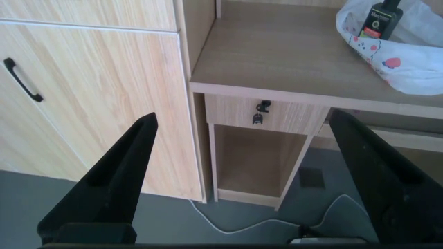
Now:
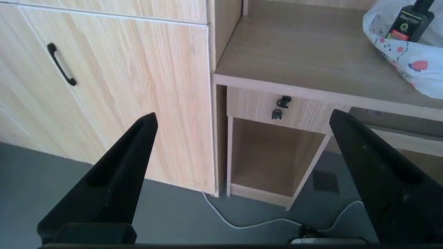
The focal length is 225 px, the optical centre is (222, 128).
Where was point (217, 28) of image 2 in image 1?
[188, 34]
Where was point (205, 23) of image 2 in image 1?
[175, 31]
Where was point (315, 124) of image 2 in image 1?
[296, 126]
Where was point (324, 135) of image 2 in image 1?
[306, 136]
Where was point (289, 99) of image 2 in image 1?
[269, 103]
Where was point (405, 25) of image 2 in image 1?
[377, 22]
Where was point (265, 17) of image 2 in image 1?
[239, 19]
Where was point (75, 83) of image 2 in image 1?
[40, 99]
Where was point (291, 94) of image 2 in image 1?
[270, 98]
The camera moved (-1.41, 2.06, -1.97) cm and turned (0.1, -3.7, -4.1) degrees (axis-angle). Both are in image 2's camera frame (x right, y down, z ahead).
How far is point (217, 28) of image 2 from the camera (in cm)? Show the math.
Same point in image 1: (188, 34)
Lens distortion: small
With the camera's turn undone = (188, 34) rotated by (-0.1, 3.7, 4.1) degrees = (209, 33)
Disparity in x = 209 - 217 = -8 px, too small to triangulate
Depth ~ 46.7 cm
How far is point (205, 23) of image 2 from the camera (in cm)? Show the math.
Same point in image 1: (175, 31)
Lens distortion: small
With the camera's turn undone = (175, 31) rotated by (-0.1, 3.7, 4.1) degrees = (197, 30)
Disparity in x = 197 - 205 = -8 px, too small to triangulate
Depth ~ 43.5 cm
